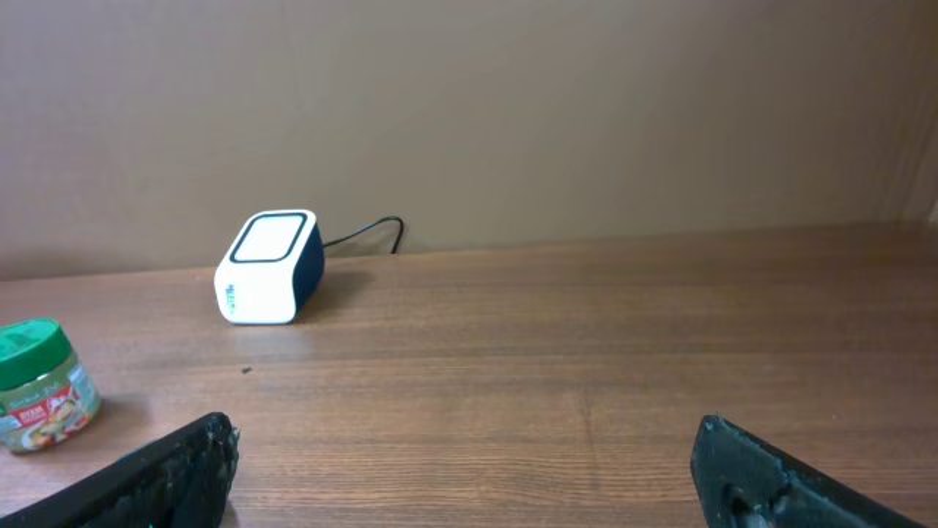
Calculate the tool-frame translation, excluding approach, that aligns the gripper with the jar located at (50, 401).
left by 31.5 centimetres; down by 17.2 centimetres

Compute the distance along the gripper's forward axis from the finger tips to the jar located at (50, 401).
20.7 centimetres

